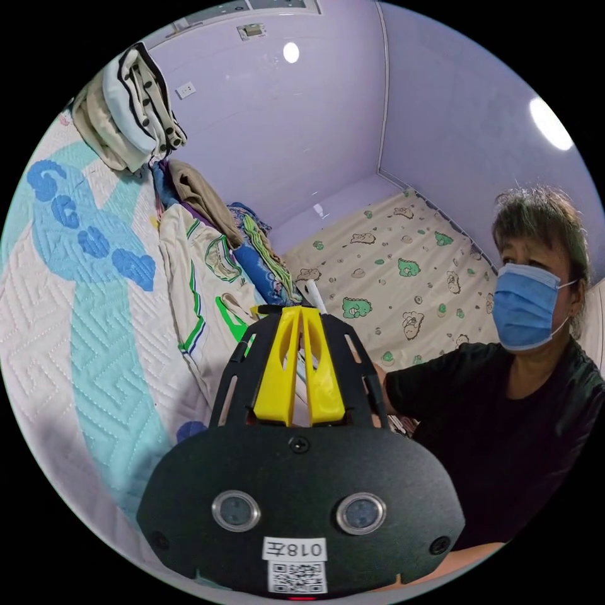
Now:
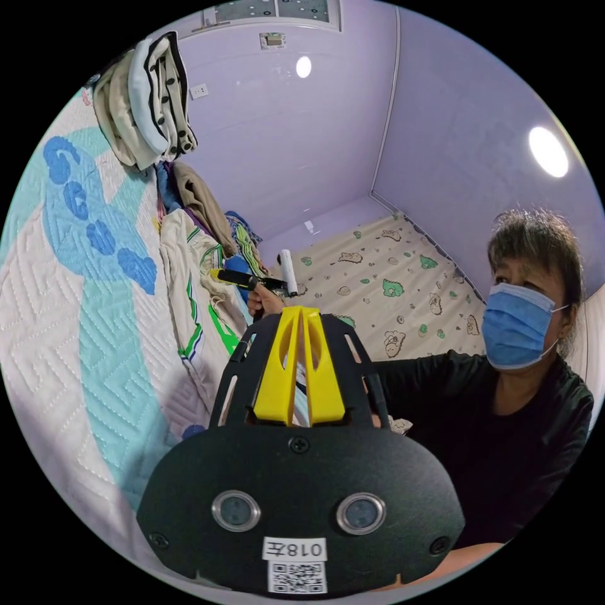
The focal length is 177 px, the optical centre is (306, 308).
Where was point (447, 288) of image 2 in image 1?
[465, 265]
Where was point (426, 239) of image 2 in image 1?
[439, 214]
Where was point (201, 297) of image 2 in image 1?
[206, 289]
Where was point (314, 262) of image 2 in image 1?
[325, 246]
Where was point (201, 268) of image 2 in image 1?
[207, 260]
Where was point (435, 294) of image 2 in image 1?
[453, 272]
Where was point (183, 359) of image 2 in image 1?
[183, 353]
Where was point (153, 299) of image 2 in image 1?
[151, 295]
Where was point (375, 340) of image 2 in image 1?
[393, 322]
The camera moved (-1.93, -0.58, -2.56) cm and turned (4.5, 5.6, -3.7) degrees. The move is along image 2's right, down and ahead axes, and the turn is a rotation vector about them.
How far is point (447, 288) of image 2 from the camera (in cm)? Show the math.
Match in image 1: (465, 265)
Lens distortion: too large to triangulate
Estimated depth ≈ 185.0 cm
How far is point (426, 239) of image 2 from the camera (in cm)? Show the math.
Match in image 1: (439, 214)
Lens distortion: too large to triangulate
Estimated depth ≈ 212.5 cm
